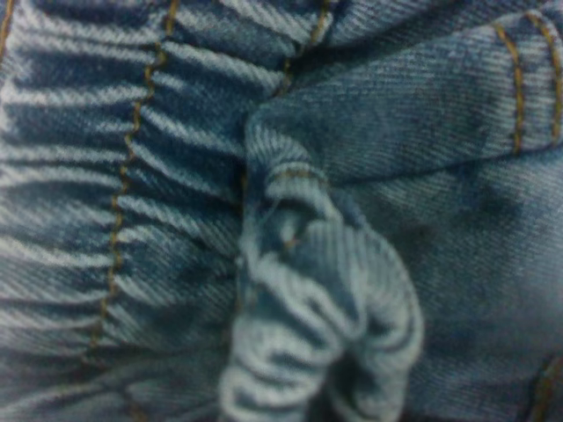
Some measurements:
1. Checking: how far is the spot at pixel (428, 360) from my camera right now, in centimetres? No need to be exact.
Maybe 13 centimetres.
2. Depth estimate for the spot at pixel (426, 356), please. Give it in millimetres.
The depth is 131 millimetres.
